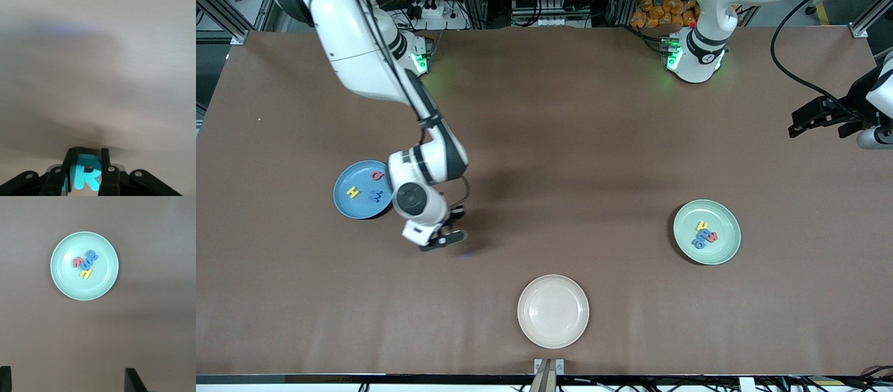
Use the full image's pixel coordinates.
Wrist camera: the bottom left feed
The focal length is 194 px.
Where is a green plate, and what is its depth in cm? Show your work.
Pixel: (69, 280)
Endpoints: (50, 266), (118, 266)
Apparent span = 118 - 50 = 68 px
Physical span ≈ 20.1 cm
Distance from the camera = focal length × physical span / apparent span = 194 × 20.1 / 68 = 57.3 cm
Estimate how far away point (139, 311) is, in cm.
62.4
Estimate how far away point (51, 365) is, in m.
0.66
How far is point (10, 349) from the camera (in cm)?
64.4
